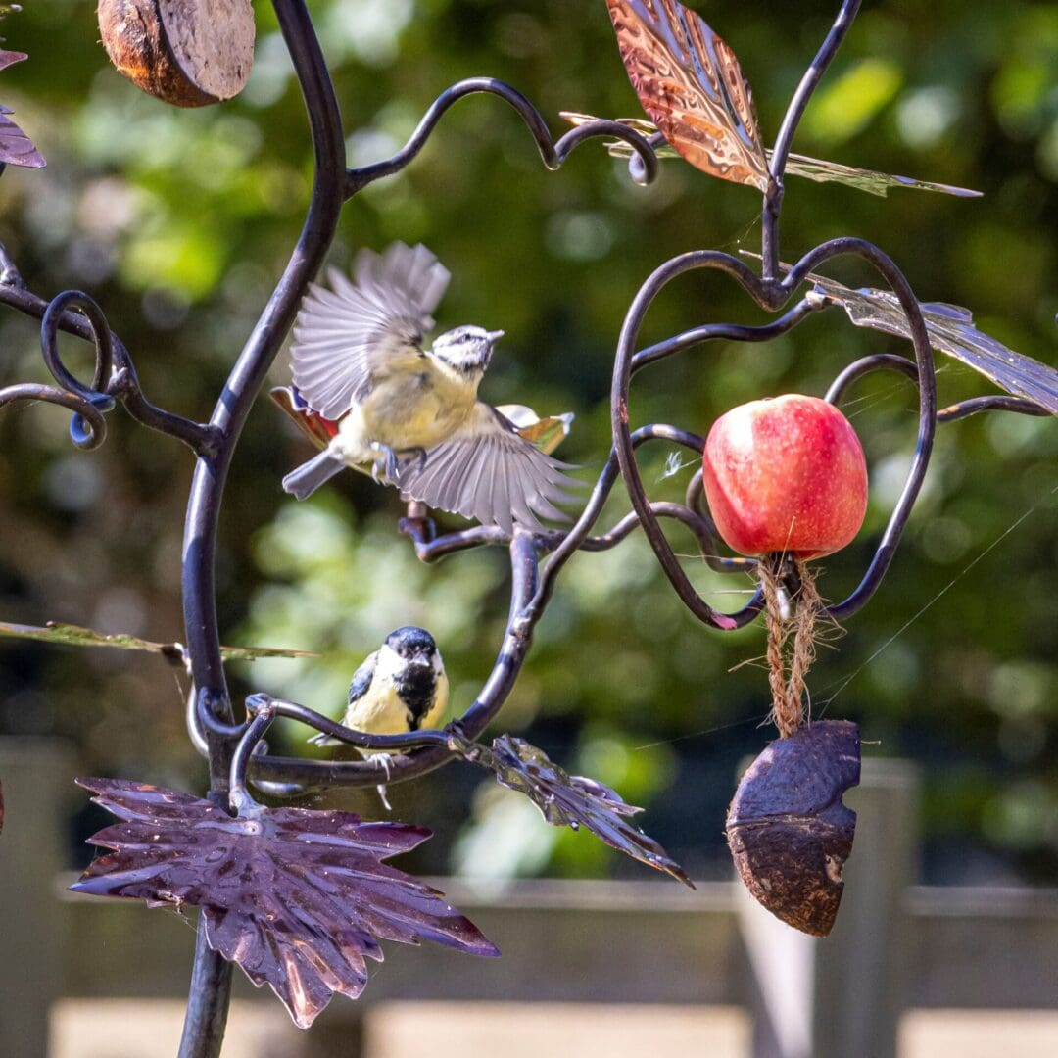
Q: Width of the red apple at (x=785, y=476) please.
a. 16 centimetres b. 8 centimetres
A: b.
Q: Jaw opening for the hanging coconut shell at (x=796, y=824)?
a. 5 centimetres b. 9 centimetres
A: a.
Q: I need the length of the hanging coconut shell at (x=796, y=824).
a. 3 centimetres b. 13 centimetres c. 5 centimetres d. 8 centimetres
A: d.
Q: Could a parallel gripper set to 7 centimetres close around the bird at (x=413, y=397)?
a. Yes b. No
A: b.
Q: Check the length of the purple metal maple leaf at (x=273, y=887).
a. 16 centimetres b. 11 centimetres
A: a.
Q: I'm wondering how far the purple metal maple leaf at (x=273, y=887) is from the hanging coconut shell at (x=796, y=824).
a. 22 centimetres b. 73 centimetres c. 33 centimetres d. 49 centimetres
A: a.
